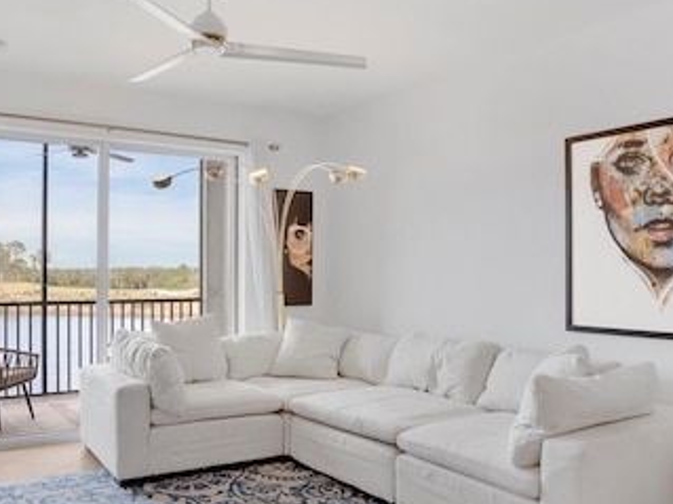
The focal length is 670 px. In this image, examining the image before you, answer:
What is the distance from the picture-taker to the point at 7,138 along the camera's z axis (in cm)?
479

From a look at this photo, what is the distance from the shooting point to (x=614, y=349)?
374 cm

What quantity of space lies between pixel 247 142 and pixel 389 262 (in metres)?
1.56

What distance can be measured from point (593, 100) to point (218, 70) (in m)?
2.44

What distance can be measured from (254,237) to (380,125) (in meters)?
1.38

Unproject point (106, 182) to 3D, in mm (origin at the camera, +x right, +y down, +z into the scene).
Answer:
(-1777, -534, 5135)

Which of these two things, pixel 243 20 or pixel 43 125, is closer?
pixel 243 20

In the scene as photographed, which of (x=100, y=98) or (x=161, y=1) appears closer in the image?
(x=161, y=1)

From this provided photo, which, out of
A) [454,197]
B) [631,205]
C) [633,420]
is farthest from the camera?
[454,197]

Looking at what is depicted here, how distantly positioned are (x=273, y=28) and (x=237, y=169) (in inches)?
80.8

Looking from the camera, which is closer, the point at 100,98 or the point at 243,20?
the point at 243,20

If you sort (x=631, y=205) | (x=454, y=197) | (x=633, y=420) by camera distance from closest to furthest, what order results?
(x=633, y=420) < (x=631, y=205) < (x=454, y=197)

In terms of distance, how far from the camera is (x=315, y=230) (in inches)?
237

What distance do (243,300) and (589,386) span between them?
3.35 m

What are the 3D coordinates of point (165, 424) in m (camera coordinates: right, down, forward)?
(-1.00, 1.01, 3.88)

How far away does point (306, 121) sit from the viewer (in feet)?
19.8

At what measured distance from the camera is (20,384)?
4893 millimetres

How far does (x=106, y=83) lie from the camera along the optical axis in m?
4.95

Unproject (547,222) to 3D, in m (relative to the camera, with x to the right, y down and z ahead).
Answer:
(1.26, -0.17, 4.11)

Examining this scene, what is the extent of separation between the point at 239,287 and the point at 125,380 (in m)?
1.85

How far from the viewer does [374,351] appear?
481cm

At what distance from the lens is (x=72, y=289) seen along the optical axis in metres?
5.12

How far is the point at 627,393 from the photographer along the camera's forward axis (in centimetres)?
295
